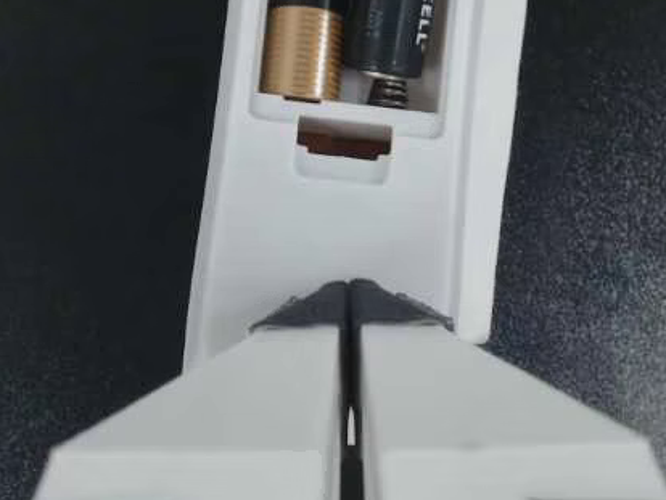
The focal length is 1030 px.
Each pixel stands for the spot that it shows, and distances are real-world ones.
How far is it from point (528, 182) over to point (140, 139)?
Answer: Roughly 73 millimetres in a straight line.
Is the separation between point (528, 182) and the camera under 250 millimetres?
Answer: yes
How far does point (354, 18) sit from point (457, 177)?
Answer: Looks like 33 millimetres.
